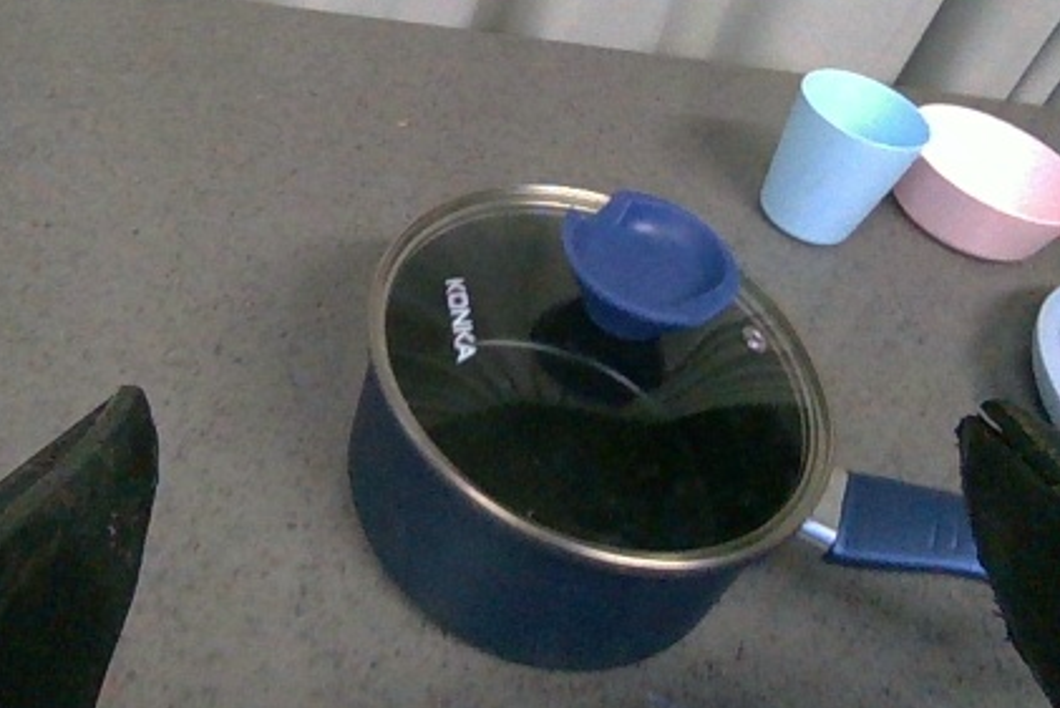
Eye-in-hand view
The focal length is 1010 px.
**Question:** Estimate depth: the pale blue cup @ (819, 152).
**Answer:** ~556 millimeters

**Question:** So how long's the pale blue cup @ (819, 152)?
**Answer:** ~103 millimeters

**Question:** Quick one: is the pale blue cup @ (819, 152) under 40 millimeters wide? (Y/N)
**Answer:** N

